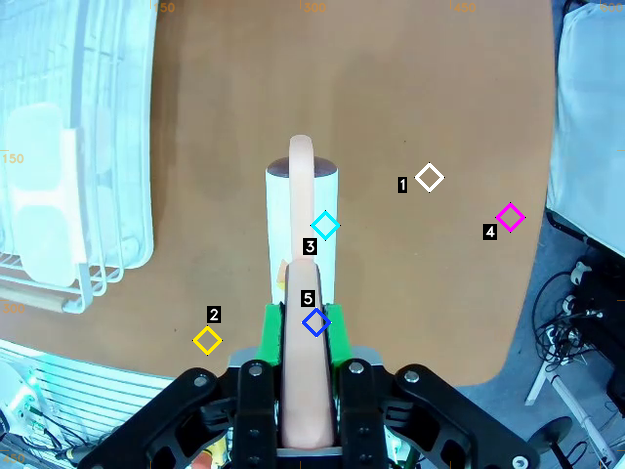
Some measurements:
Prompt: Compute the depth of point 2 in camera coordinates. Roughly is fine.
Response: Estimated at 44 cm.

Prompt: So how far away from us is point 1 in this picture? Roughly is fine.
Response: Close to 37 cm.

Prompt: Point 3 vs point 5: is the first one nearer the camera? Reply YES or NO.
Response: NO.

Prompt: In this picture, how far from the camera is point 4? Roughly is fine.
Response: 39 cm, roughly.

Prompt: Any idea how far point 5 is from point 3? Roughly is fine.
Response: About 9 cm.

